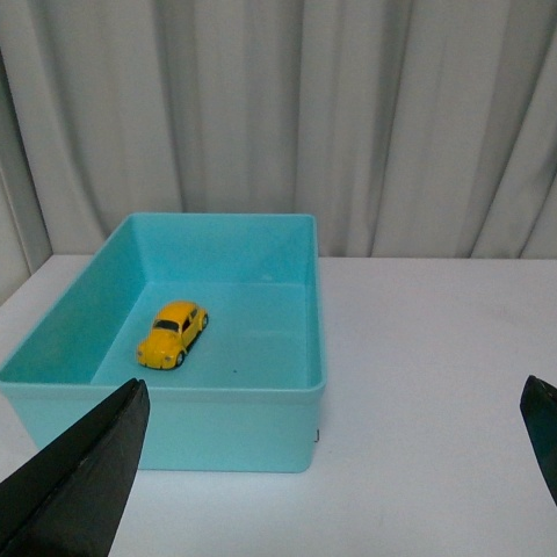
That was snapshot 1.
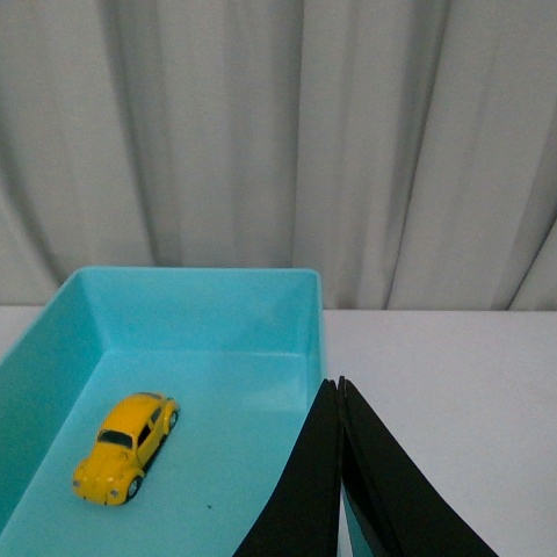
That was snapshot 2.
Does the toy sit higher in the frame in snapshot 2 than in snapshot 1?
no

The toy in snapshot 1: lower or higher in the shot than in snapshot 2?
higher

